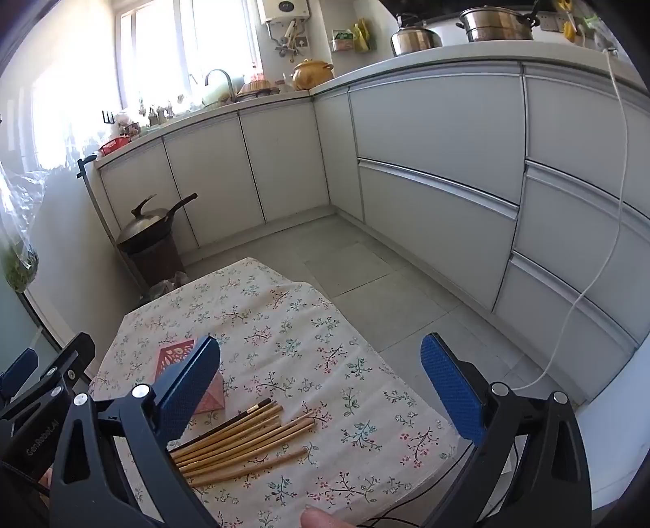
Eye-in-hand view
What's the range from the camera to the spot at 445,284? Roughly is fine.
Answer: 81 cm
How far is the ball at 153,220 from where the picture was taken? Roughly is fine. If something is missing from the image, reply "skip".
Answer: skip
Estimate depth: the spot at 389,81. Roughly is fine.
Answer: 60 cm
Find which of the chopsticks at 247,440 and the spot at 159,333 lies farther from the camera. If something is missing from the image, reply "skip".
Answer: the spot at 159,333
